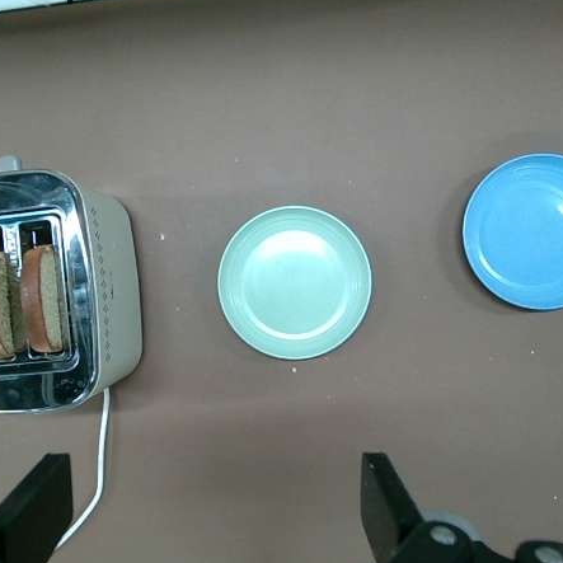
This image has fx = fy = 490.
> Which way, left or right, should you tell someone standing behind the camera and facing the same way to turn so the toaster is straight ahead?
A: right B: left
B: left
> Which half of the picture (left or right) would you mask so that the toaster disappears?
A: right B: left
B: left
